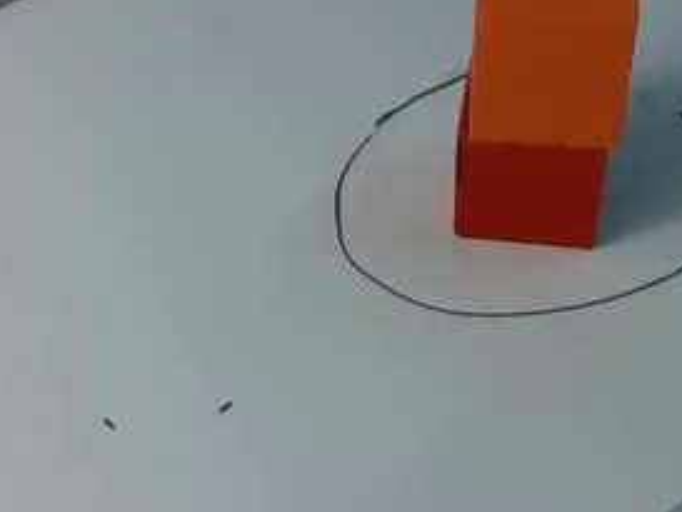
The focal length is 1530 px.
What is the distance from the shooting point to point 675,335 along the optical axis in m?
0.51

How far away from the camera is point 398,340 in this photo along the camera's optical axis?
0.51m

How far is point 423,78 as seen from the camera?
610 millimetres

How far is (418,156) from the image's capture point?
0.58 metres

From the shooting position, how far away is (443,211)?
21.81 inches

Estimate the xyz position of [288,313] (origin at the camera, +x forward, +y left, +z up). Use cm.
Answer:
(52.4, 1.8, -2.0)

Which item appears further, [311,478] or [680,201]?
[680,201]

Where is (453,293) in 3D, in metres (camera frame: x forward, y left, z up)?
(0.525, -0.039, -0.013)

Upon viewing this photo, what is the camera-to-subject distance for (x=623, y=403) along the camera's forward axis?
1.604 ft

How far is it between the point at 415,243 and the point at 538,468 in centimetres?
10.6

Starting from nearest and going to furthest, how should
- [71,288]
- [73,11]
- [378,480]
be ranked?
[378,480], [71,288], [73,11]

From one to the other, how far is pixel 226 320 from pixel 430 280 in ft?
0.24

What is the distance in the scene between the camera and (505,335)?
1.677 feet

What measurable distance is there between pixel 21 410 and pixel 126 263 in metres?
0.07

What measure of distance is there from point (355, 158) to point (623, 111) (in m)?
0.12

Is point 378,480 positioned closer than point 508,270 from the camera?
Yes

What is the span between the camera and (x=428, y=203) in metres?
0.56

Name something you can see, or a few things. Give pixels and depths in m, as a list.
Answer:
- orange cube (558, 36): 0.481 m
- red cube (525, 191): 0.520 m
